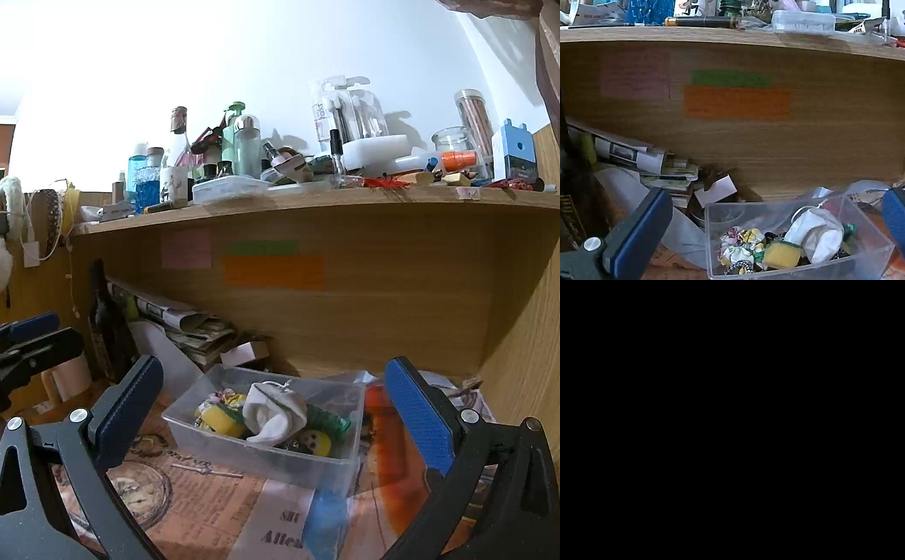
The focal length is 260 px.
is the white cloth at (819,236) nearer to camera compared to the wooden shelf at (736,38)
True or false?
false
For my depth test, please say which of the spot at pixel (646,119) and the spot at pixel (715,36) is the farther object.
The spot at pixel (646,119) is the farther one.
For this image, determine the depth of the yellow sponge at (780,254).
Somewhere near 274 mm.
Please compute the straight-line distance between the yellow sponge at (780,254) and the white cloth at (819,236).
About 67 mm apart.
If I drew a straight line from the dark bottle at (565,165) to the wooden shelf at (736,38), how long would it be?
Around 257 mm.
What's the camera depth reading for the dark bottle at (565,165)?
Around 273 mm.
